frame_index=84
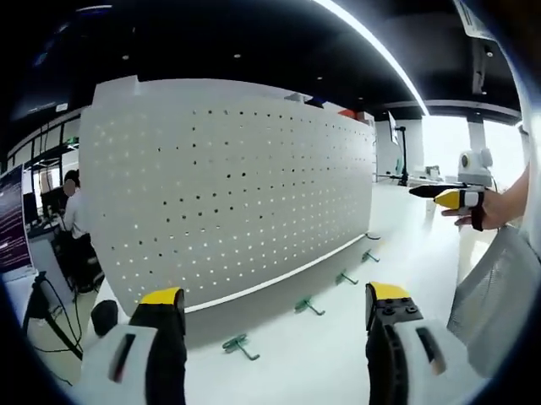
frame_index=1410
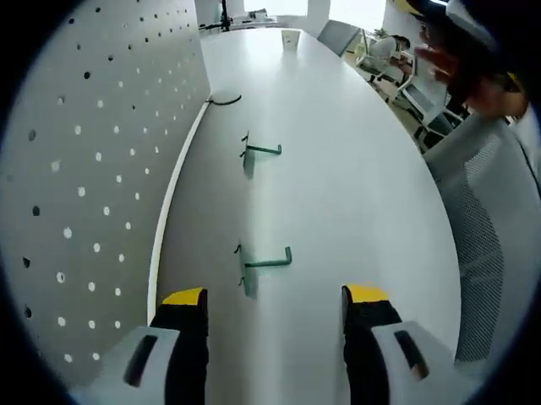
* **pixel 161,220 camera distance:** 15 cm
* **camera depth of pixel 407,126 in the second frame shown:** 148 cm
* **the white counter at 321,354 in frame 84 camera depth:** 18 cm
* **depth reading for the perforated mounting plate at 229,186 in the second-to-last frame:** 27 cm
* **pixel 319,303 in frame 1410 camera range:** 13 cm
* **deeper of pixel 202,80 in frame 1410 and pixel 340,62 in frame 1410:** pixel 340,62 in frame 1410
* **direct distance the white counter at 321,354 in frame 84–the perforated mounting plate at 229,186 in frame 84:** 29 cm
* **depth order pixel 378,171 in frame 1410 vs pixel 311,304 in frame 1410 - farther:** pixel 378,171 in frame 1410
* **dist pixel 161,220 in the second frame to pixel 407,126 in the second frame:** 233 cm
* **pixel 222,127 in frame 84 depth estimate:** 25 cm
